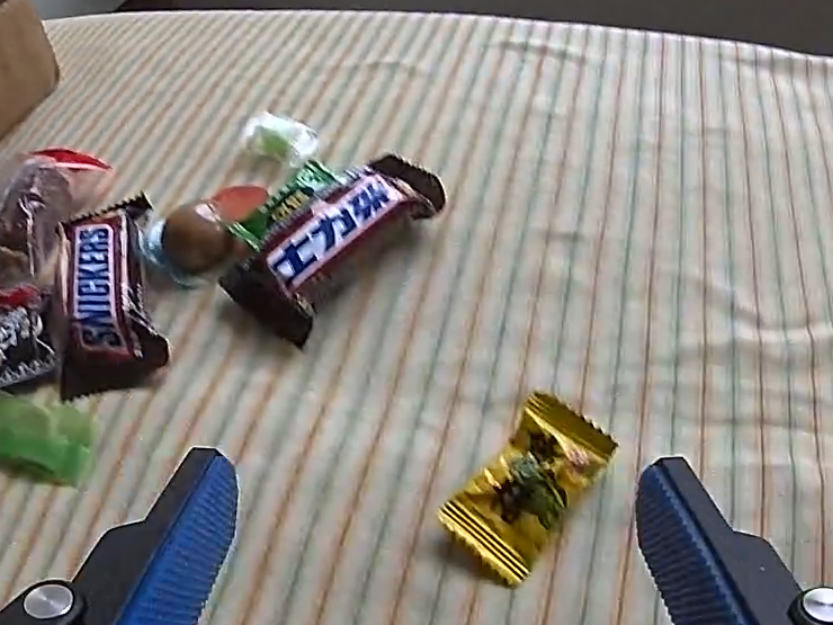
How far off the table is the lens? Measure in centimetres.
17.6 centimetres
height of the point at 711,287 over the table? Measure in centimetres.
0.0 centimetres
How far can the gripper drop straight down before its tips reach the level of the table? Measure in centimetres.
5.4 centimetres
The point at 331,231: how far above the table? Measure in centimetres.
1.7 centimetres
